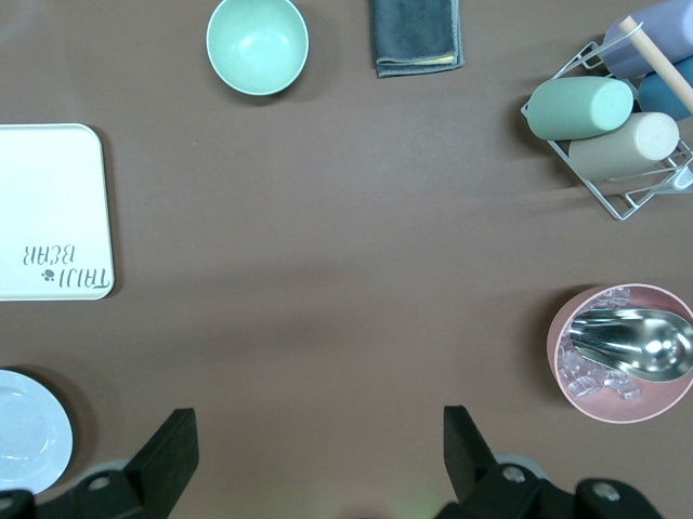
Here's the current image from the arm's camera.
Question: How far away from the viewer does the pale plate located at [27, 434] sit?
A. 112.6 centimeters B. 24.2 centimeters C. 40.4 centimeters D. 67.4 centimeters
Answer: D

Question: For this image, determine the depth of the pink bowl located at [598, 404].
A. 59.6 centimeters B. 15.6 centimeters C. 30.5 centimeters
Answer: A

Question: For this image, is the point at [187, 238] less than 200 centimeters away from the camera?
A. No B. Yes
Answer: B

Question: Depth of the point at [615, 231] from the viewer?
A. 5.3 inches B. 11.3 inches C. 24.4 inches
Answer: C

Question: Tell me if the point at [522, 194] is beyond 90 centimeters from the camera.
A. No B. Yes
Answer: A

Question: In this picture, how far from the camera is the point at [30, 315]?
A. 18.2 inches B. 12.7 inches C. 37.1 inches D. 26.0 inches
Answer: D

